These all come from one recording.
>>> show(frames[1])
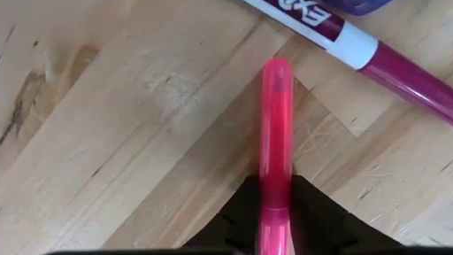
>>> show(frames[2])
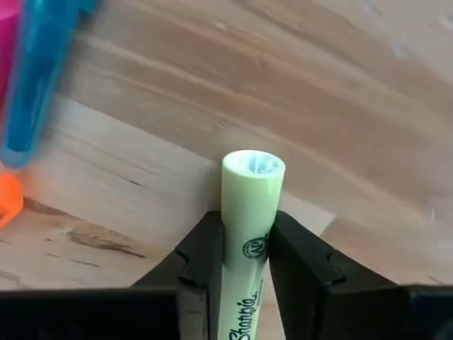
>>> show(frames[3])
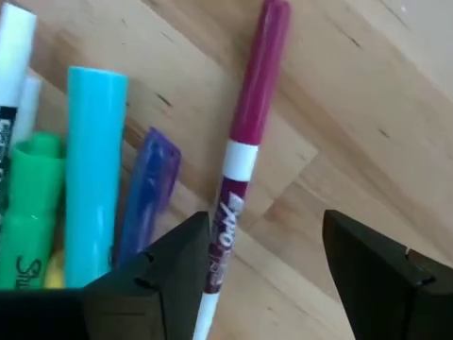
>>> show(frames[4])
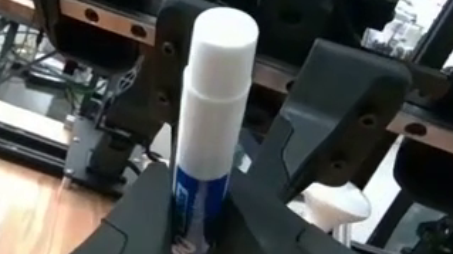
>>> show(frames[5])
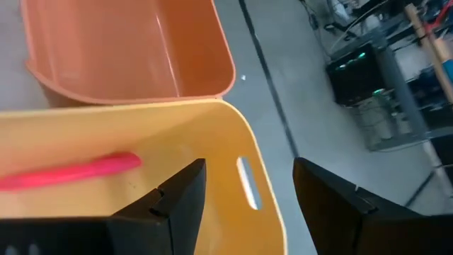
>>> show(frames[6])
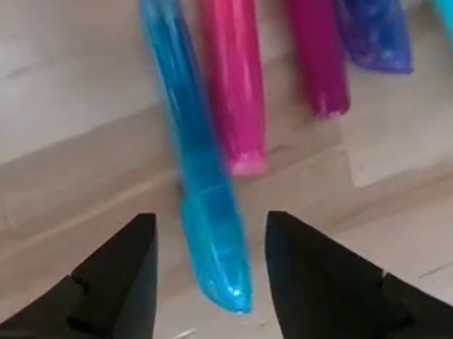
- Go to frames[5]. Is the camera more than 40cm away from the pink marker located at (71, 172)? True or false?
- False.
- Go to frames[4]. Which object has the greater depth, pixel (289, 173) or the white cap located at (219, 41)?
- Pixel (289, 173), I'd say.
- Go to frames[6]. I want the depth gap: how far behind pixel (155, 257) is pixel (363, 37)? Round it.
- Pixel (363, 37) is farther by 3cm.
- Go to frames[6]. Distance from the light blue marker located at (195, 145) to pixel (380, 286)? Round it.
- Roughly 6cm.
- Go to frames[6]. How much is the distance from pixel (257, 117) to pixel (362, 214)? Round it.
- Straight line: 5cm.
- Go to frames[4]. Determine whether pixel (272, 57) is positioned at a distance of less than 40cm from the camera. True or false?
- True.
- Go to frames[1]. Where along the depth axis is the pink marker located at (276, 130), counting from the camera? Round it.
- That's 10cm.
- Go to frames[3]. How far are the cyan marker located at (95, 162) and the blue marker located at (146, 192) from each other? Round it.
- About 2cm, straight-line.
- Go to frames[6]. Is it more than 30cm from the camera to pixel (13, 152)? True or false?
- False.
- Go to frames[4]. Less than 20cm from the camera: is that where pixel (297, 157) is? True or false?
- True.
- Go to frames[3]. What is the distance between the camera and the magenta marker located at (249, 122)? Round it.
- Close to 11cm.
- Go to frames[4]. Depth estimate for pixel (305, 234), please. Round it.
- I'd say 7cm.
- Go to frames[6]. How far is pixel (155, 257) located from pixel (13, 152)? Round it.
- I get 5cm.
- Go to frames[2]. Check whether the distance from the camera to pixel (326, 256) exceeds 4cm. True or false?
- True.
